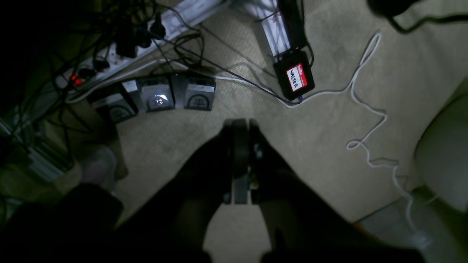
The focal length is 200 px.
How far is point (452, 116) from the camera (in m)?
0.93
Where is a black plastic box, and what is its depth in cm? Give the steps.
Pixel: (294, 75)
Edges: (287, 54), (302, 94)
Apparent size = √((302 - 287)² + (94 - 54)²) = 43 px
Real size ≈ 13.5 cm
Depth = focal length · real size / apparent size = 200 · 13.5 / 43 = 62.8 cm
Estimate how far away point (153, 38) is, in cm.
48.3
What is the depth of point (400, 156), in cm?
107.8
